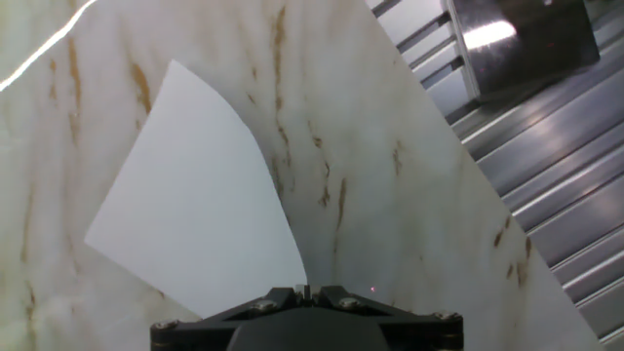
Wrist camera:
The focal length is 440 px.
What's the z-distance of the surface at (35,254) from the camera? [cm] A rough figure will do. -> 46cm
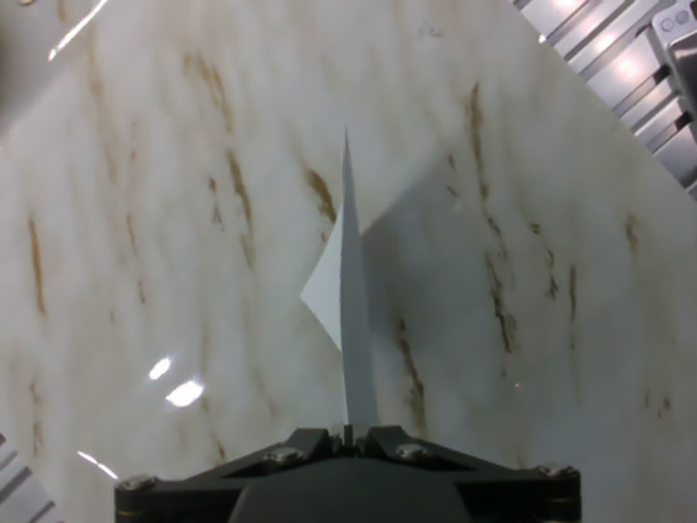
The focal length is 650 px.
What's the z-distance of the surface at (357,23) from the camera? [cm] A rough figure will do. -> 55cm
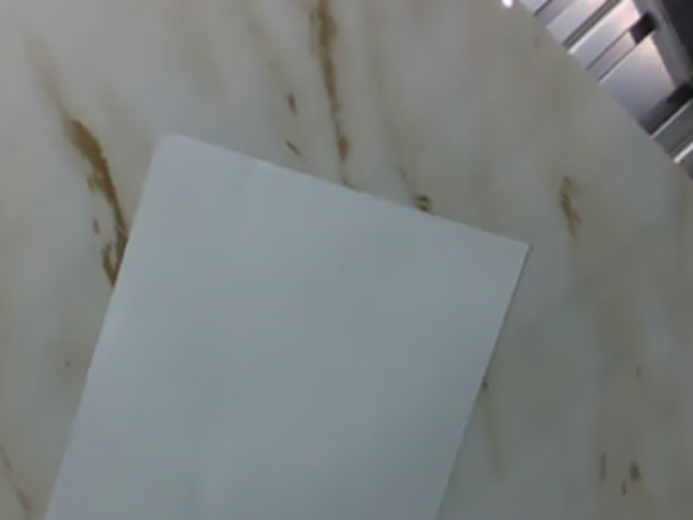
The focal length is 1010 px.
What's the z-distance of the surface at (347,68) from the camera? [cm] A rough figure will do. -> 55cm
